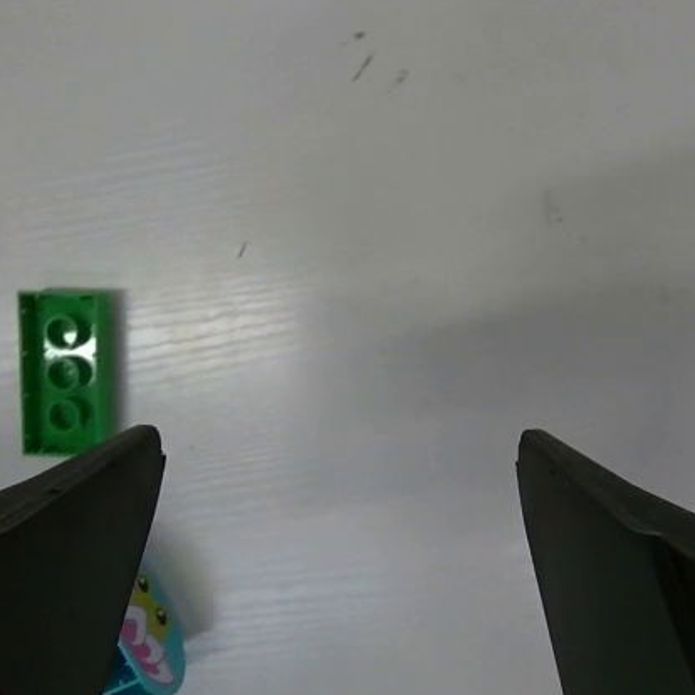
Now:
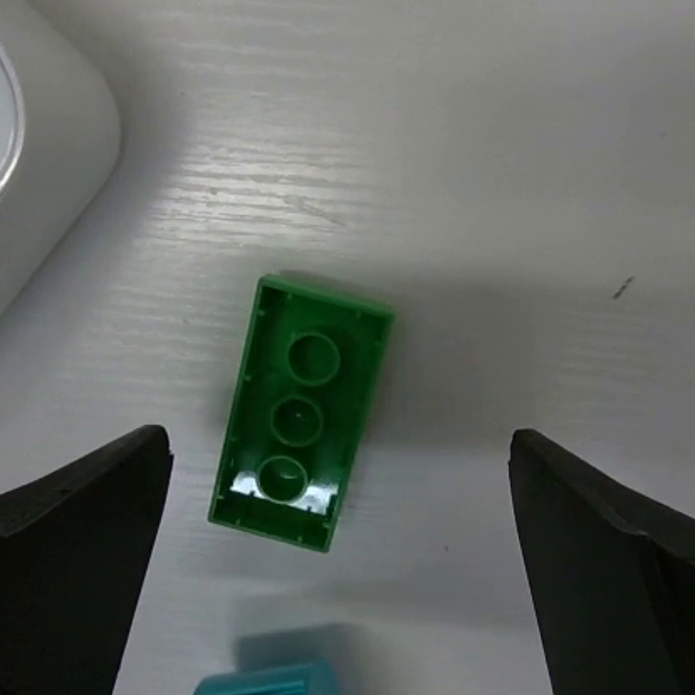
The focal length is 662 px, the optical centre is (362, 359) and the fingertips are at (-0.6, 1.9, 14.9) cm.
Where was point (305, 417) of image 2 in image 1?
[69, 371]
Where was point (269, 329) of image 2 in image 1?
[34, 323]
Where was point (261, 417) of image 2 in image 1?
[43, 380]
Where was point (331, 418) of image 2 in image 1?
[85, 370]
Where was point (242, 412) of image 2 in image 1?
[29, 378]
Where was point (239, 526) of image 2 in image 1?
[41, 453]
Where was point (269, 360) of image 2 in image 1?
[39, 343]
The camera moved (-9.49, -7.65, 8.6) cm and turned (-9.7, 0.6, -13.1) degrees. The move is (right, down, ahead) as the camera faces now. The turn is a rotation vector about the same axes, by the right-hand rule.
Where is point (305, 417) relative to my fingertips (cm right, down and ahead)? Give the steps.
Same point in image 1: (69, 371)
Lens distortion: small
Without the rotation = (69, 371) rotated by (9.7, -0.6, 13.1) degrees = (73, 189)
Disparity in x = 73 - 305 = -232 px
Pixels from centre = 73 - 362 = -289 px
Depth = (focal length * move right - pixels from centre * move ahead) / disparity = (662 * (-9.49) - (-289) * 8.6) / (-232) = (-6282.38 - (-2485.4)) / (-232) = -3796.98 / (-232) = 16.4 cm
Right of the camera = (x - centre x) * depth / focal length = (305 - 362) * 16.4 / 662 = -1.4 cm
Down from the camera = (y - centre y) * depth / focal length = (417 - 359) * 16.4 / 662 = 1.4 cm
From the fingertips = (right, down, depth) - fingertips = (-1.4, 1.4, 16.4) - (-0.6, 1.9, 14.9) = (-0.8, -0.5, 1.5) cm
If I closed now, would that point be between the fingertips? maybe
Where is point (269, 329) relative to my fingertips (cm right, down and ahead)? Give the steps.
Same point in image 1: (34, 323)
Lens distortion: small
Without the rotation = (34, 323) rotated by (9.7, -0.6, 13.1) degrees = (45, 131)
Disparity in x = 45 - 269 = -224 px
Pixels from centre = 45 - 362 = -317 px
Depth = (focal length * move right - pixels from centre * move ahead) / disparity = (662 * (-9.49) - (-317) * 8.6) / (-224) = (-6282.38 - (-2726.2)) / (-224) = -3556.18 / (-224) = 15.9 cm
Right of the camera = (x - centre x) * depth / focal length = (269 - 362) * 15.9 / 662 = -2.2 cm
Down from the camera = (y - centre y) * depth / focal length = (329 - 359) * 15.9 / 662 = -0.7 cm
From the fingertips = (right, down, depth) - fingertips = (-2.2, -0.7, 15.9) - (-0.6, 1.9, 14.9) = (-1.6, -2.6, 1.0) cm
If I closed now, would that point be between the fingertips? no
